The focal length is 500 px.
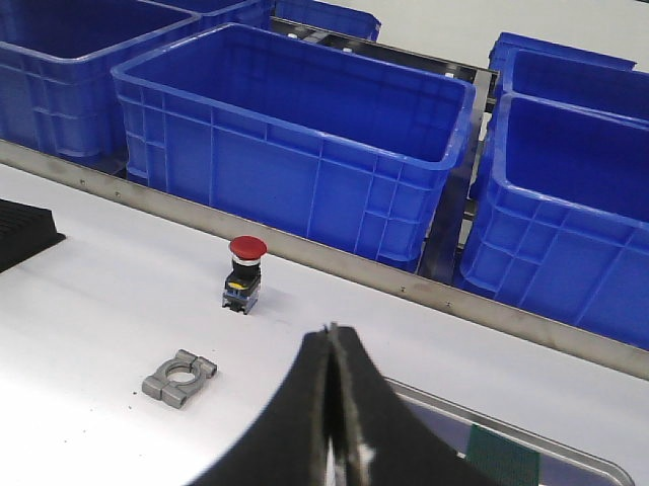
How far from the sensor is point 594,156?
0.77 m

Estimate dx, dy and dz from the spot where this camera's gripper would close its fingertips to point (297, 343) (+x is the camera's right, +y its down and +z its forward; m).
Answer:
(-0.027, 0.083, 0.393)

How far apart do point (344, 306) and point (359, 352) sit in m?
0.49

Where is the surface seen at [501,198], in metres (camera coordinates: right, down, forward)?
(0.190, -0.034, 0.528)

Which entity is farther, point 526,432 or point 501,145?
point 501,145

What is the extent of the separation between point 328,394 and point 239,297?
44.7 cm

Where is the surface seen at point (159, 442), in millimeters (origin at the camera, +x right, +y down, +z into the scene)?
(-123, 161, 382)

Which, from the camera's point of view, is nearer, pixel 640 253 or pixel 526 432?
pixel 526 432

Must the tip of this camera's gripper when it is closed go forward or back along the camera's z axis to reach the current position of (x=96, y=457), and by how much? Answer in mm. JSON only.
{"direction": "forward", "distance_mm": 246}

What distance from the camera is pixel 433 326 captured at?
57.9cm

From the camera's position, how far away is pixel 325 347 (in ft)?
0.33

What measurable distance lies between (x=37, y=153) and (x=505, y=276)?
0.65m

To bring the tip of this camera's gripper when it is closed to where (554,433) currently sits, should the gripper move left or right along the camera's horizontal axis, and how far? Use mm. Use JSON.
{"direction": "right", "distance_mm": 213}

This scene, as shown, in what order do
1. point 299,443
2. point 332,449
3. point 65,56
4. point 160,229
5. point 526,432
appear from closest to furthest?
point 299,443
point 332,449
point 526,432
point 160,229
point 65,56

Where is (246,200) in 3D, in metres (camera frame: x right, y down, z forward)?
(-0.096, -0.039, 0.644)

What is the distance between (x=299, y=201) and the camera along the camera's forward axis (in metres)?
0.62

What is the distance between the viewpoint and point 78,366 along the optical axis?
1.422ft

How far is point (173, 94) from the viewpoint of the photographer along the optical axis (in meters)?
0.59

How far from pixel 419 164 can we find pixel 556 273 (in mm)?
195

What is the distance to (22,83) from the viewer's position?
658mm

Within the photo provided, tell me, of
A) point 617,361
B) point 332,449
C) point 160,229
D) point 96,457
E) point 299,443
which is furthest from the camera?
point 160,229

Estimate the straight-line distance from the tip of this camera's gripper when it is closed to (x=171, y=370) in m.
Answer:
0.36

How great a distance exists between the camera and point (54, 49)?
1.00 metres

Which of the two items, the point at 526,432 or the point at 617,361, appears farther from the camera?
the point at 617,361

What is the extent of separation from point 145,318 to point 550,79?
0.91 metres

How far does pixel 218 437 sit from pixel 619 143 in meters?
0.69

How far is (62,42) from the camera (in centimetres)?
99.1
